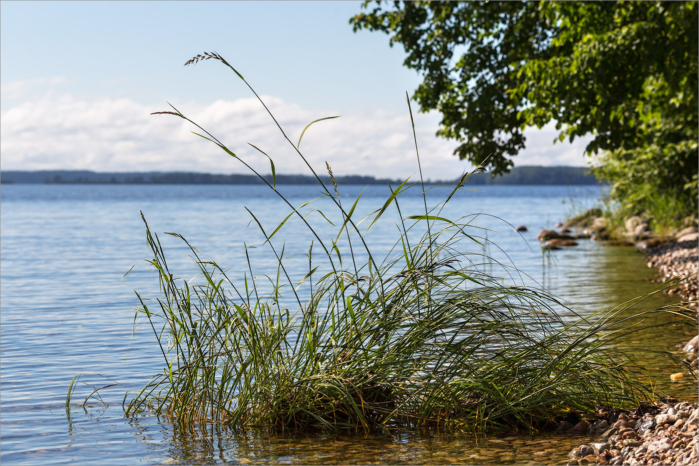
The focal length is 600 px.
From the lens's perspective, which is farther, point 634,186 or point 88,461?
point 634,186

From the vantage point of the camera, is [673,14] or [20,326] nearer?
[20,326]

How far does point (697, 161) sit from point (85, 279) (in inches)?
653

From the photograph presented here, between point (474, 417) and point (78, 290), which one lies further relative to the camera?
point (78, 290)

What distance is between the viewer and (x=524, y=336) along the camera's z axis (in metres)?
4.20

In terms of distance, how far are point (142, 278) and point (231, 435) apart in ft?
32.2

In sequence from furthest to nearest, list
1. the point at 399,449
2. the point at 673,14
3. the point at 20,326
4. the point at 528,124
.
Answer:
the point at 528,124
the point at 673,14
the point at 20,326
the point at 399,449

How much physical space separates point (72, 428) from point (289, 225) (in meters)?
27.3

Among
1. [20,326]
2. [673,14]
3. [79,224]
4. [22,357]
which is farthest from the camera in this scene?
[79,224]

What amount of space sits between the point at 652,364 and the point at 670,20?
25.4 ft

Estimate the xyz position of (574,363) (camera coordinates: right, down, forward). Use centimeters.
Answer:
(154, 89, 410)

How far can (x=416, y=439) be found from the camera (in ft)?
13.3

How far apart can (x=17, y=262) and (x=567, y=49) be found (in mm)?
15325

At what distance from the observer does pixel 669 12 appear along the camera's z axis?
1076cm

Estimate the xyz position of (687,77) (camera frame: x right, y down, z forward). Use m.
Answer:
(6.72, -3.08, 11.96)

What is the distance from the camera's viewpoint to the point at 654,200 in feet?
59.2

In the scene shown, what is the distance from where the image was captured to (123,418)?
191 inches

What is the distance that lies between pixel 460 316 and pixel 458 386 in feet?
1.56

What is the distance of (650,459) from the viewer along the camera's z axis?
328 cm

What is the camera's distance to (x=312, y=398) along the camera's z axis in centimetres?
426

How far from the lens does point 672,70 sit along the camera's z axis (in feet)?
38.4

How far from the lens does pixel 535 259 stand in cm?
1628

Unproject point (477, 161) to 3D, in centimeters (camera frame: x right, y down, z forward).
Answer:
(352, -196, 1655)
